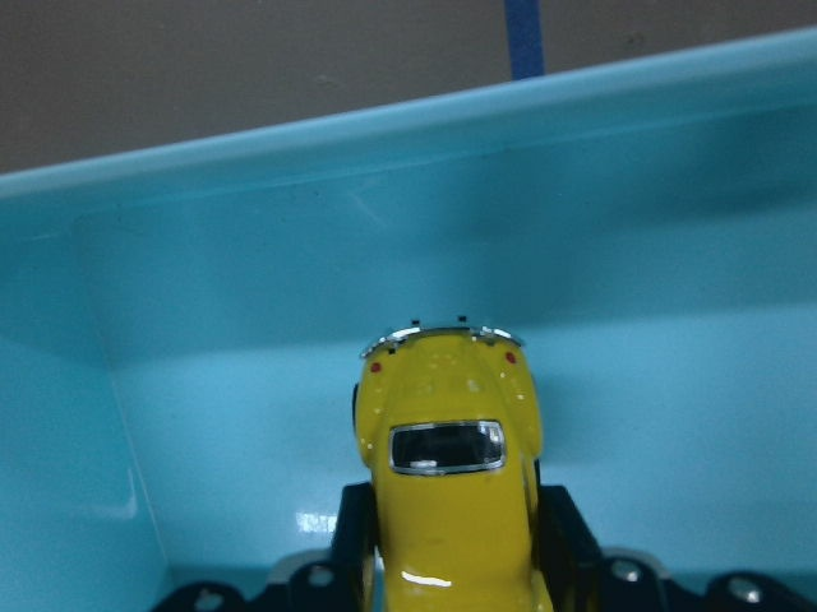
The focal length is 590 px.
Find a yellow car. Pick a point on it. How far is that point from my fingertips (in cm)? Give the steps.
Where the fingertips would meet: pixel (454, 519), depth ≈ 16.0 cm
Yellow car: pixel (447, 408), depth ≈ 14.4 cm
Forward = object depth - fingertip depth = 14.4 - 16.0 = -1.6 cm
Right of the fingertips ≈ -0.3 cm
Down from the fingertips ≈ -3.3 cm
Straight-line distance = √(forward² + right² + down²) = √((-1.6)² + (-0.3)² + (-3.3)²) = 3.7 cm
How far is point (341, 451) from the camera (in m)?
0.232
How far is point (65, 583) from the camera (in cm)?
21.6
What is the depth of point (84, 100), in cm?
21.8
